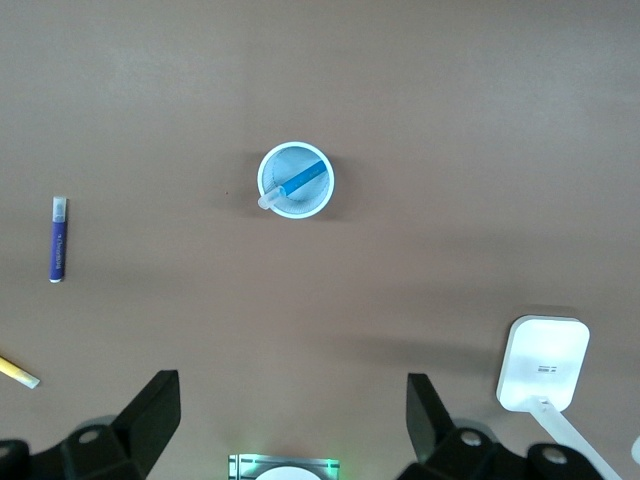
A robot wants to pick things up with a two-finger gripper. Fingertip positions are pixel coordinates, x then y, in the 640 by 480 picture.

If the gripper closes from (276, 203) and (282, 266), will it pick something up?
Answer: No

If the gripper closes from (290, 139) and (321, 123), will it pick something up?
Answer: No

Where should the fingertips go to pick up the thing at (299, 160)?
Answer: [[287, 225], [293, 171]]

